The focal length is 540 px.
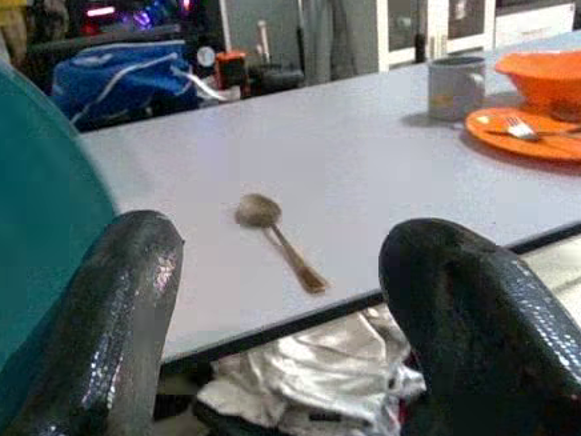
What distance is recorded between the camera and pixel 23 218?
178 millimetres

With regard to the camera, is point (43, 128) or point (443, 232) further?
point (43, 128)

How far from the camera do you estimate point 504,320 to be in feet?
0.228

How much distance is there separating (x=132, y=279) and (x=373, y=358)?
39.83 inches

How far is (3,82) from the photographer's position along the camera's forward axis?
0.525 feet

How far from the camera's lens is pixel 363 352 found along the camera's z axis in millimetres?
1054

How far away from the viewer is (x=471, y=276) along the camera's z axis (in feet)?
0.254

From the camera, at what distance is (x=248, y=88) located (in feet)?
3.623

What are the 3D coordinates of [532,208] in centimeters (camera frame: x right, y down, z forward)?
(21.6, -0.9, 50.4)

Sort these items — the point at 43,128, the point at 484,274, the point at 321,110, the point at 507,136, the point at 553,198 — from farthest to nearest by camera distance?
the point at 321,110
the point at 507,136
the point at 553,198
the point at 43,128
the point at 484,274

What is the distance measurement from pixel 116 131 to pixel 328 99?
14.82 inches

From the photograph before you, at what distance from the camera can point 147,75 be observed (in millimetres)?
1019

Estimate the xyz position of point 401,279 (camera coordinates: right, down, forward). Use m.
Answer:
(0.019, 0.011, 0.097)

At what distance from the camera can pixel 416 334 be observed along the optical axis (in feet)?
0.304

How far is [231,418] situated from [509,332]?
980mm

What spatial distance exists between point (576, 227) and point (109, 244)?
1.549 feet

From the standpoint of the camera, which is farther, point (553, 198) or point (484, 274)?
point (553, 198)
